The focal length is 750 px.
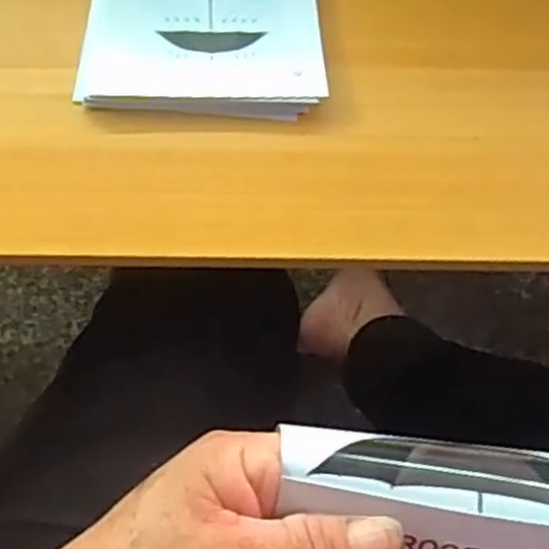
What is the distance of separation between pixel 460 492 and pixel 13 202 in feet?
0.81

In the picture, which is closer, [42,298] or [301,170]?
[301,170]

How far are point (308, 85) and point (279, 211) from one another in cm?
6.8

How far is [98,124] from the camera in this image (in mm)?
387

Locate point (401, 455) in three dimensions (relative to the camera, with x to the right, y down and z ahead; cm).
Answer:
(3.9, 5.6, 24.0)

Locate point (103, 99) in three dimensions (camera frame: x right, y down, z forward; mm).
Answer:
(-90, -92, 387)

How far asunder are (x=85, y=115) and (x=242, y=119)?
0.08 m

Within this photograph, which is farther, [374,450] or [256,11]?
[256,11]

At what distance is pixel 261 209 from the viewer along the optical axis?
39.6 centimetres

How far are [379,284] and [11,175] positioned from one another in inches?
20.01

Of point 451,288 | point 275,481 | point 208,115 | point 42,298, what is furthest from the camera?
point 451,288

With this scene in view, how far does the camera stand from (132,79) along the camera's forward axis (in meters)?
0.39

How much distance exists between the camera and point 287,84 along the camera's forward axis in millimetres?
399

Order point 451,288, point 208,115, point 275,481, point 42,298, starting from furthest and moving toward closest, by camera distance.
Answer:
point 451,288, point 42,298, point 208,115, point 275,481

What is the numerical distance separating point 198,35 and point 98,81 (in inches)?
2.42

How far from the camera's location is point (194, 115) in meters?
0.40

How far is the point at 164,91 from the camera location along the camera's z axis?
0.39 meters

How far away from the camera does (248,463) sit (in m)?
0.23

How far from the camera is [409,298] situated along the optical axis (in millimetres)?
1024

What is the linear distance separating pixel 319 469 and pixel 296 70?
0.781 feet

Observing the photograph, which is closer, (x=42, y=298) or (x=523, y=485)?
(x=523, y=485)

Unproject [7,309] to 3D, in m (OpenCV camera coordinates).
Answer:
(-0.332, 0.044, 0.911)

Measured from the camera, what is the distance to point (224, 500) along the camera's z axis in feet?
0.73
